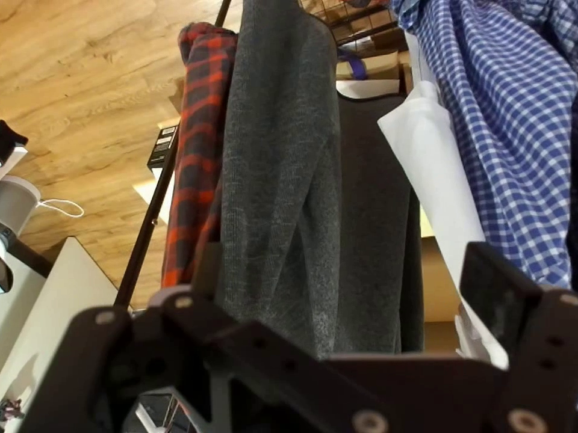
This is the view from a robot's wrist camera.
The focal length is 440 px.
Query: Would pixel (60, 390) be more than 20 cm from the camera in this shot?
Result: No.
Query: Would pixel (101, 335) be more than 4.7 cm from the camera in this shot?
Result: Yes.
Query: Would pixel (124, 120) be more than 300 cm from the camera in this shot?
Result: No.
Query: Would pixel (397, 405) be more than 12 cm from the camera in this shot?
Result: No.
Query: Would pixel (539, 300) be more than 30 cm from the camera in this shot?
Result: No.
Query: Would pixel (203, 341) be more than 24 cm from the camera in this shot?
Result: No.
